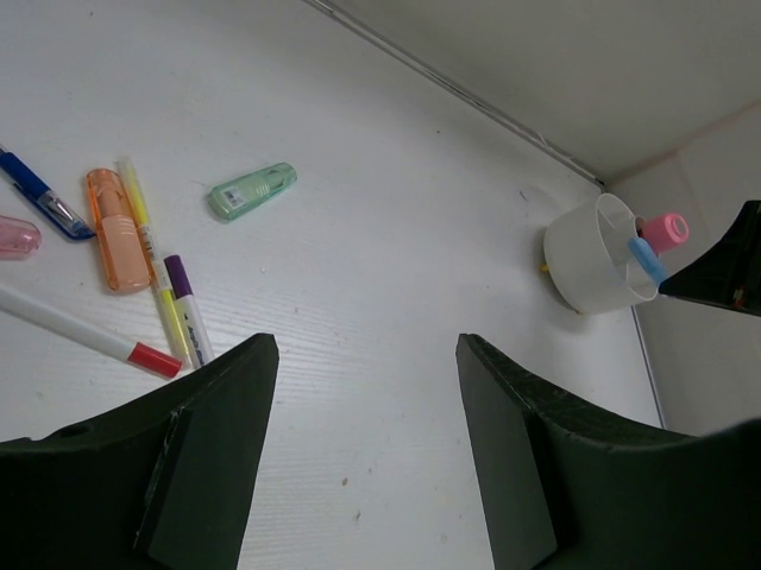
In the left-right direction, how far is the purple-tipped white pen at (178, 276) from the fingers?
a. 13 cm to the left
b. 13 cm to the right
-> a.
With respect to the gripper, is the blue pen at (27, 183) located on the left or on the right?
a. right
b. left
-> b.
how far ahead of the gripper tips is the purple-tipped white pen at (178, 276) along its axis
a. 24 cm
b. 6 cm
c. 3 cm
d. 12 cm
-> d.
